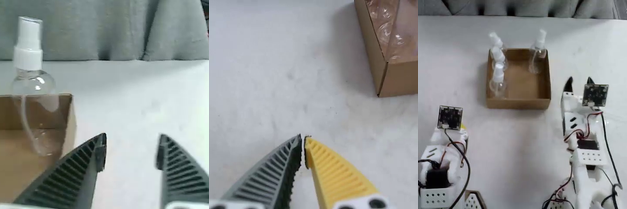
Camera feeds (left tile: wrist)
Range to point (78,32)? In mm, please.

About 391 millimeters from the camera.

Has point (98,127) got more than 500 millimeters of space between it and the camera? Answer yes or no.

no

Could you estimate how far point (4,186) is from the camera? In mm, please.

249 millimeters, roughly.

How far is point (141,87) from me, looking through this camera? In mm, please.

It's 372 millimeters away.

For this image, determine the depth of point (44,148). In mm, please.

Looks like 283 millimeters.

